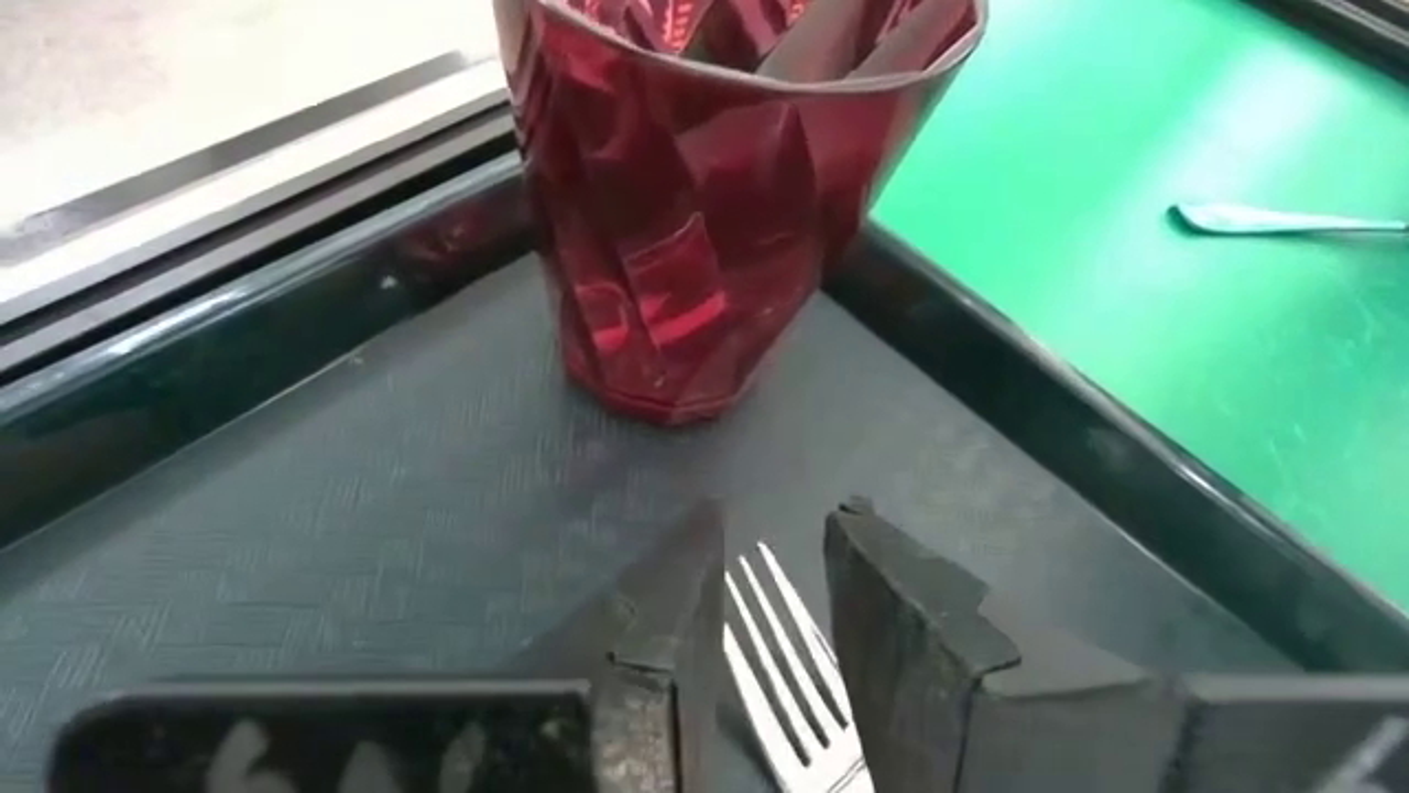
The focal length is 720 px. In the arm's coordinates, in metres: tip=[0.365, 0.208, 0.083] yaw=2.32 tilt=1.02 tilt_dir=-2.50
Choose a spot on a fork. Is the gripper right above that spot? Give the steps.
Fork: pixel (809, 739)
Spot straight below the gripper: (694, 681)
Gap right in the picture ≈ 0.027 m
Gap up in the picture ≈ -0.012 m
Picture right, in the arm's axes = (cos(yaw), sin(yaw)) = (cos(2.32), sin(2.32)) = (-0.681, 0.732)
Picture up, in the arm's axes = (-sin(yaw), cos(yaw)) = (-0.732, -0.681)
Move = gap right · picture right + gap up · picture up = 0.027 · (-0.681, 0.732) + (-0.012) · (-0.732, -0.681) = (-0.010, 0.028) m
New position = tip + move = (0.365, 0.208) + (-0.010, 0.028) = (0.355, 0.236) m
Distance to move = √((-0.010)² + 0.028²) = 0.030 m
Lined up (within 0.02 m)? 0.030 ≥ 0.02, so no
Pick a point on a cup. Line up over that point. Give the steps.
Cup: pixel (707, 166)
Spot straight below the gripper: (694, 681)
Gap right in the picture ≈ -0.015 m
Gap up in the picture ≈ 0.055 m
Picture right, in the arm's axes = (cos(yaw), sin(yaw)) = (cos(2.32), sin(2.32)) = (-0.681, 0.732)
Picture up, in the arm's axes = (-sin(yaw), cos(yaw)) = (-0.732, -0.681)
Move = gap right · picture right + gap up · picture up = -0.015 · (-0.681, 0.732) + 0.055 · (-0.732, -0.681) = (-0.030, -0.048) m
New position = tip + move = (0.365, 0.208) + (-0.030, -0.048) = (0.335, 0.160) m
Distance to move = √((-0.030)² + (-0.048)²) = 0.057 m
Lined up already (within 0.02 m)? 0.057 ≥ 0.02, so no
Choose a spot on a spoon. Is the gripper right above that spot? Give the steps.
Spoon: pixel (1211, 219)
Spot straight below the gripper: (694, 681)
Gap right in the picture ≈ 0.219 m
Gap up in the picture ≈ 0.198 m
Picture right, in the arm's axes = (cos(yaw), sin(yaw)) = (cos(2.32), sin(2.32)) = (-0.681, 0.732)
Picture up, in the arm's axes = (-sin(yaw), cos(yaw)) = (-0.732, -0.681)
Move = gap right · picture right + gap up · picture up = 0.219 · (-0.681, 0.732) + 0.198 · (-0.732, -0.681) = (-0.294, 0.025) m
New position = tip + move = (0.365, 0.208) + (-0.294, 0.025) = (0.071, 0.233) m
Distance to move = √((-0.294)² + 0.025²) = 0.295 m
Lined up (within 0.02 m)? 0.295 ≥ 0.02, so no
